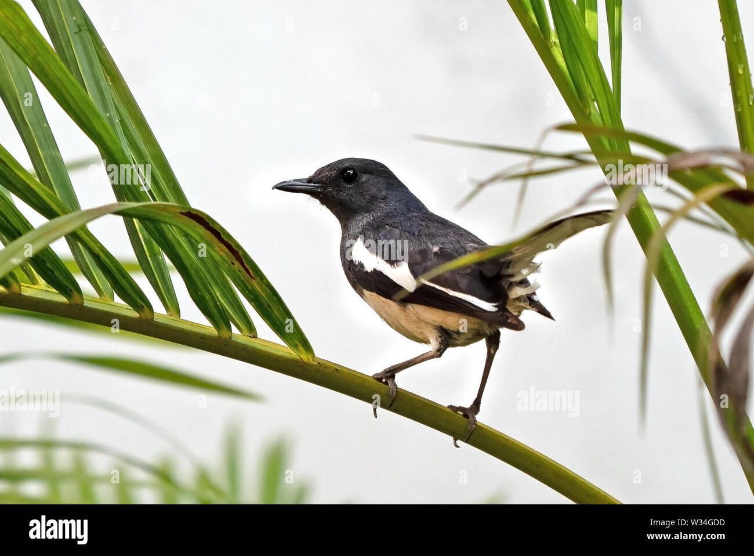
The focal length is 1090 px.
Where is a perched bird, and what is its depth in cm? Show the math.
Pixel: (420, 249)
Edges: (290, 180), (522, 324)
Apparent size = sqrt((522 - 290)^2 + (324 - 180)^2) = 273 px
True size ≈ 12.7 cm
Distance = focal length * true size / apparent size = 1090 * 12.7 / 273 = 50.7 cm
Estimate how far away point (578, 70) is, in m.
0.385
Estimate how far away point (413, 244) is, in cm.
51.5
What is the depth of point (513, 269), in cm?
46.8
